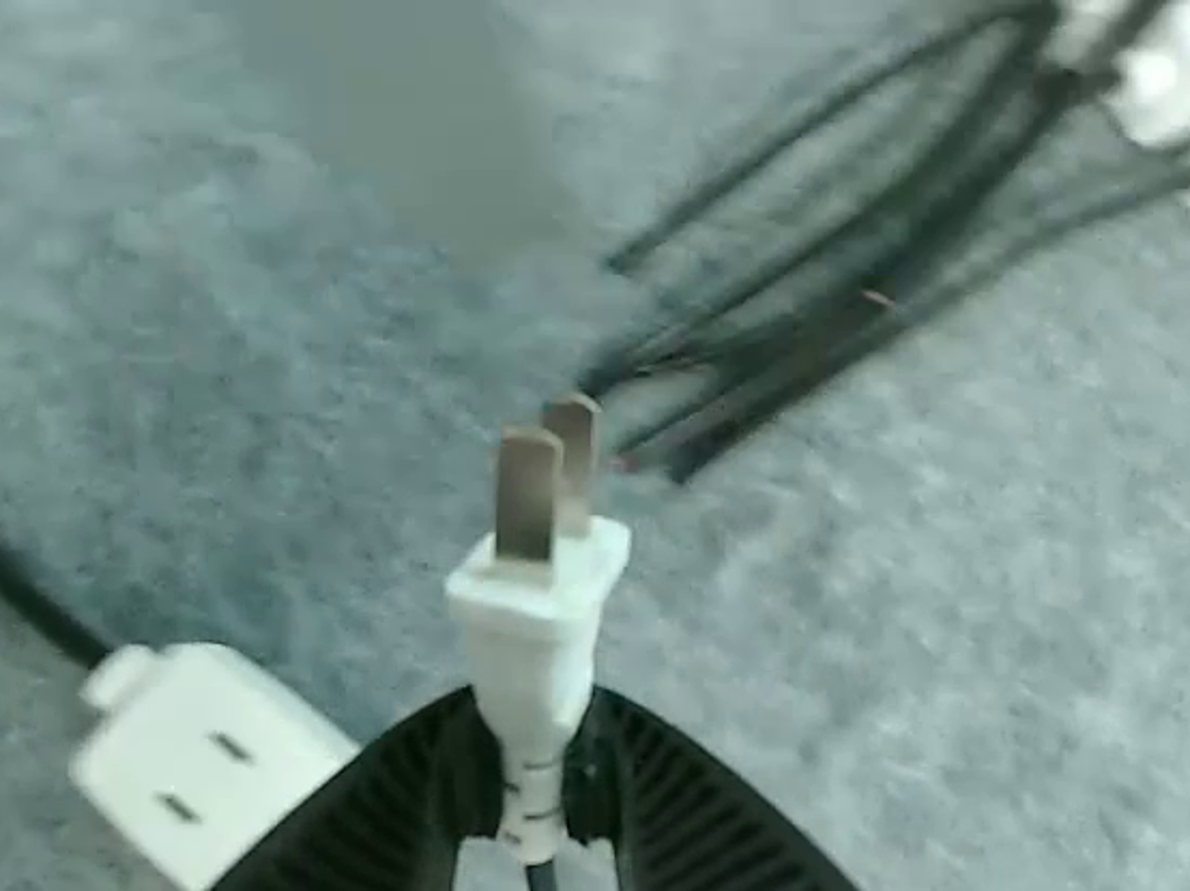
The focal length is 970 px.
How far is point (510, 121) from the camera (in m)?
0.188
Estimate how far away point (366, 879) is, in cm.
9.0
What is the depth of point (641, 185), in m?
0.190
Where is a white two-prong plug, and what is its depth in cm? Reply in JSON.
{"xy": [538, 591], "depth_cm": 8.9}
